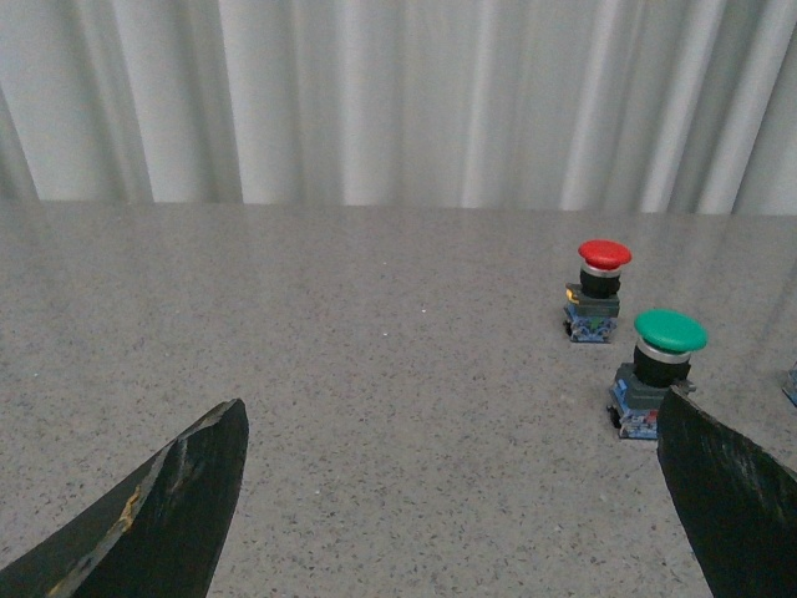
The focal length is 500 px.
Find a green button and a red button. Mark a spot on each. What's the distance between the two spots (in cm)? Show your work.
Green button: pixel (670, 330), depth ≈ 27.9 cm
Red button: pixel (604, 254), depth ≈ 36.2 cm
Difference in the image plane ≈ 5.2 cm
Depth difference = 36.2 - 27.9 = 8.3 cm
Straight-line distance = √(difference in the image plane² + depth difference²) = √(5.2² + 8.3²) = 9.8 cm
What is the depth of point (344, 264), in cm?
51.6
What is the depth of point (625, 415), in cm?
29.8
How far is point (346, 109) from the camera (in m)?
0.620
